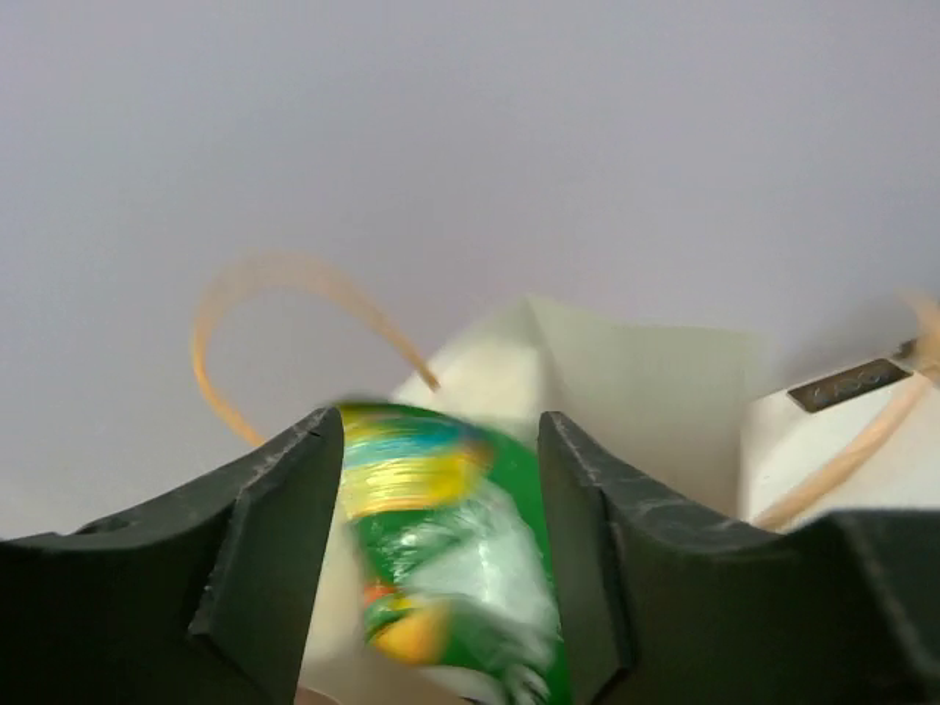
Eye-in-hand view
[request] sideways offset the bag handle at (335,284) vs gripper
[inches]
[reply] Left by 3.2 in.
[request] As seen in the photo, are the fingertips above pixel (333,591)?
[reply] Yes.
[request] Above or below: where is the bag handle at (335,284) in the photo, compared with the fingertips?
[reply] Above.
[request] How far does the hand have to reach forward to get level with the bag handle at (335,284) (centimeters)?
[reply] 20.7 cm.
